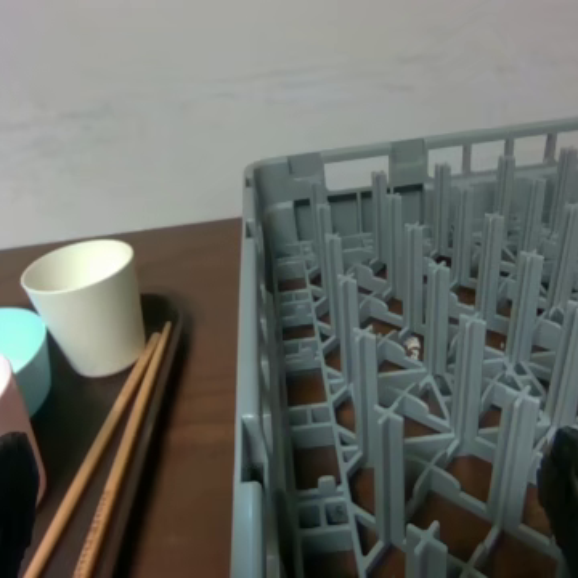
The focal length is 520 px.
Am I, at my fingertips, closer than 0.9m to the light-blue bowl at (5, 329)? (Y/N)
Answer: Y
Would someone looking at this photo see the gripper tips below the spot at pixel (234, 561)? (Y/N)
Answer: N
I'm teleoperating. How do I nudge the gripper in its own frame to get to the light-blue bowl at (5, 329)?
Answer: 0.207m to the left / 0.119m down / 0.265m forward
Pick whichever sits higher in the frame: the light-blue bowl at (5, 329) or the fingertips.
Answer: the light-blue bowl at (5, 329)
